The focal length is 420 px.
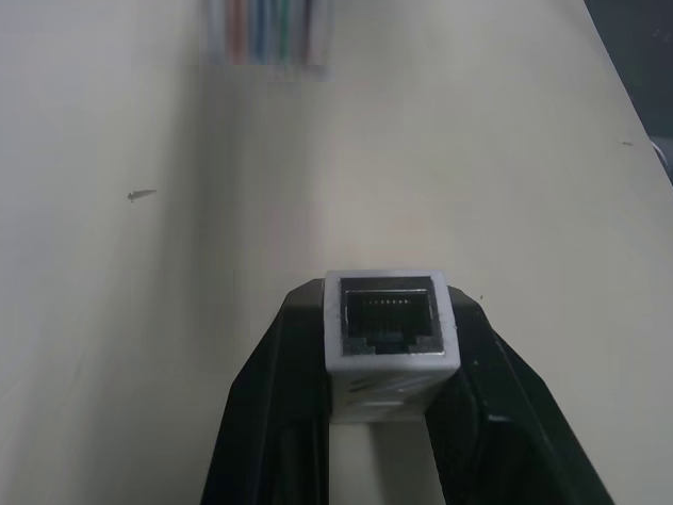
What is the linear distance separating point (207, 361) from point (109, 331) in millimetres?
24

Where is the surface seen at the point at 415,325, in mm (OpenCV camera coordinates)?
(13, 12, 71)

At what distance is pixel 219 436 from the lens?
0.06 meters

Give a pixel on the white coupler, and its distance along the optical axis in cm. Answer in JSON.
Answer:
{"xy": [391, 340], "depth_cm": 6.8}

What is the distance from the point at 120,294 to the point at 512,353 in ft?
0.28

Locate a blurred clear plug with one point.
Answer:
(266, 41)

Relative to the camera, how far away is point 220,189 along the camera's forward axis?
0.12 meters

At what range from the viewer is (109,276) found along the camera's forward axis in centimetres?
10.0

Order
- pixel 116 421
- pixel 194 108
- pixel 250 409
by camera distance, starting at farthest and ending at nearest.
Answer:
1. pixel 194 108
2. pixel 116 421
3. pixel 250 409

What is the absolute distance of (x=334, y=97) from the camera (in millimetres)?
136

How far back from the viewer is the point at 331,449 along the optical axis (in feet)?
0.28

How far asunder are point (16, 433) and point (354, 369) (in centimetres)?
7.2

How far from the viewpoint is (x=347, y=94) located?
0.449 ft

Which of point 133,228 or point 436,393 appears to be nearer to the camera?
point 436,393

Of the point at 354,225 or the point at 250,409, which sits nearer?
the point at 250,409

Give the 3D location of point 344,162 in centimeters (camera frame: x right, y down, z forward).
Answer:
(0.2, -2.7, 12.4)

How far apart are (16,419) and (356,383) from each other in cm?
7.2

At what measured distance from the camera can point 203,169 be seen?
0.12 metres

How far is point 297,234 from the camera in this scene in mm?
110
